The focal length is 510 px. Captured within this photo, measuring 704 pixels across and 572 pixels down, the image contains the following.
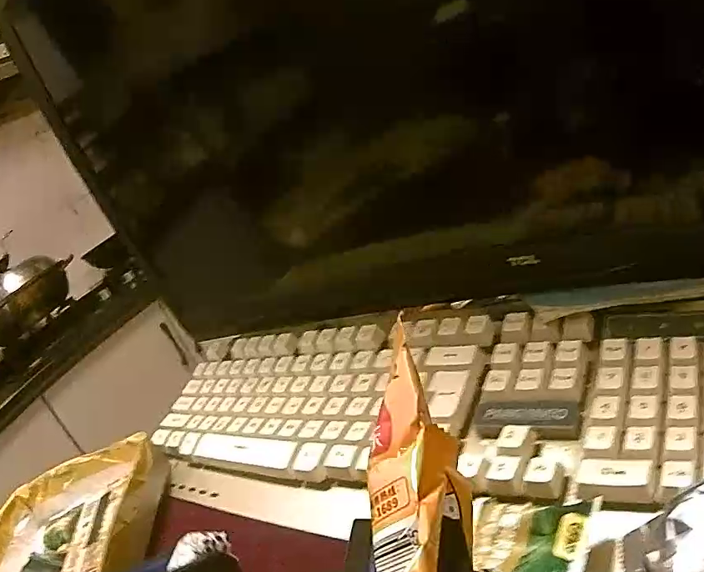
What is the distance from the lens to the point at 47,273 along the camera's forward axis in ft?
3.874

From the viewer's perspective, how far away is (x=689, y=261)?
24.7 centimetres

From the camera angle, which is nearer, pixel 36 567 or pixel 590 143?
pixel 590 143

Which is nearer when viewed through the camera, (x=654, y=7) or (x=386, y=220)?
(x=654, y=7)

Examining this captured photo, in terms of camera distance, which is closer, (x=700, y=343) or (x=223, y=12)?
(x=700, y=343)

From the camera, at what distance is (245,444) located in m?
0.335

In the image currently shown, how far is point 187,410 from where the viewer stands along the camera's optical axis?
16.34 inches

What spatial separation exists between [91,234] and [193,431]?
148.1 centimetres

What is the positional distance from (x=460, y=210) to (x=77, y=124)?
35.2 cm

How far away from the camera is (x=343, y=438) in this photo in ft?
0.968

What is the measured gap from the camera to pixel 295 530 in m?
0.272

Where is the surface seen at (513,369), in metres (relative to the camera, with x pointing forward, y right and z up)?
(0.271, 0.089, -0.045)

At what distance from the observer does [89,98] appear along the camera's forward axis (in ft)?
1.275

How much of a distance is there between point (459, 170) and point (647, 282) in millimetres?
129

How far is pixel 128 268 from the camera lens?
1.392 meters

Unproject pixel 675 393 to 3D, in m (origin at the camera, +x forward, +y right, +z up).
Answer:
(0.202, 0.151, -0.044)

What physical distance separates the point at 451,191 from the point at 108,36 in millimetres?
295

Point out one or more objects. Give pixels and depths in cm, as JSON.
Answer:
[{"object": "upright orange snack packet", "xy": [411, 489], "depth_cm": 10.3}]
